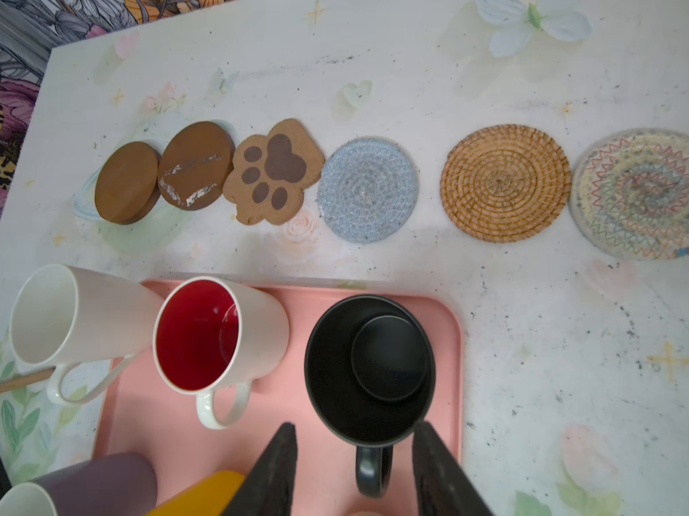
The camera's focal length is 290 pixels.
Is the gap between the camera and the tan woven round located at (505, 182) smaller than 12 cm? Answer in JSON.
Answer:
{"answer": false}
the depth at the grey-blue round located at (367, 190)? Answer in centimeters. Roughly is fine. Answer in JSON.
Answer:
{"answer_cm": 30}
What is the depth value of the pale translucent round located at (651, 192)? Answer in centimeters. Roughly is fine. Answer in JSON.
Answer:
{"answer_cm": 22}
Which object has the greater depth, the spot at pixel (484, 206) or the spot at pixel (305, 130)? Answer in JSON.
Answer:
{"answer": "spot at pixel (305, 130)"}
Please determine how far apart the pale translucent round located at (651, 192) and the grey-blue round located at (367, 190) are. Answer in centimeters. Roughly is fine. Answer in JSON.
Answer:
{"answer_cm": 23}
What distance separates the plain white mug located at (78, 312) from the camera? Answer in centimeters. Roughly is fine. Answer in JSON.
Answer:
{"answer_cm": 24}
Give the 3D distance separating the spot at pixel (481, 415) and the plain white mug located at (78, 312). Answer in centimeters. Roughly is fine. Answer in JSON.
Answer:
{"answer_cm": 34}
